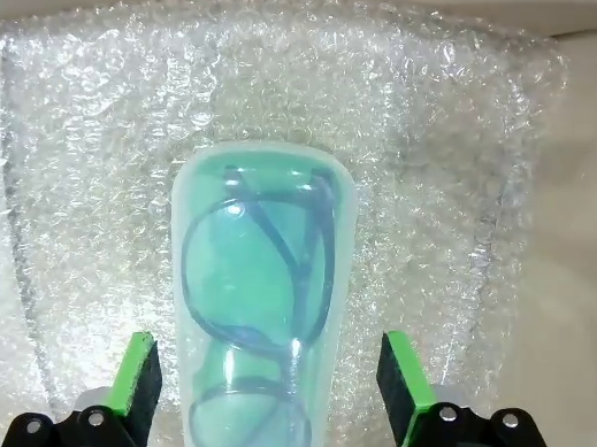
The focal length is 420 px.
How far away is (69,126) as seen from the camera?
137 millimetres

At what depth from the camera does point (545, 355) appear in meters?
0.14

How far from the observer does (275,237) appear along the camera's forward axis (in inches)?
5.19

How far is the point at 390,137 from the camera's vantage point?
0.15m

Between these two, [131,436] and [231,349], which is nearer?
[131,436]

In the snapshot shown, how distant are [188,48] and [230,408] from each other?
133 mm

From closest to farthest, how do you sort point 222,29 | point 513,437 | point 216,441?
point 513,437, point 222,29, point 216,441

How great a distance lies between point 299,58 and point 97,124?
0.08 metres

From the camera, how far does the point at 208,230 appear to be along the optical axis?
132mm

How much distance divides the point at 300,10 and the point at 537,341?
0.517 ft

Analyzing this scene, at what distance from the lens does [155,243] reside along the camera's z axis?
154 mm

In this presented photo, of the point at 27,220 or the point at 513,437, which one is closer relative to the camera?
the point at 513,437

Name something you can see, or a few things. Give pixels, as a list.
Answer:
- mint green glasses case (259, 324)

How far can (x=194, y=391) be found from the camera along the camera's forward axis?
147 mm

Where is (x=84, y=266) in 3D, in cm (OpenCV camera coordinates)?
(-8.8, 1.7, 15.4)

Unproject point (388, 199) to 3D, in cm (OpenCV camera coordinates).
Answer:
(3.4, -0.9, 15.5)

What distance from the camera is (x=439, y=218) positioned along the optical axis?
0.519 ft

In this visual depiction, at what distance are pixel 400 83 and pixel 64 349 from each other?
0.603 ft
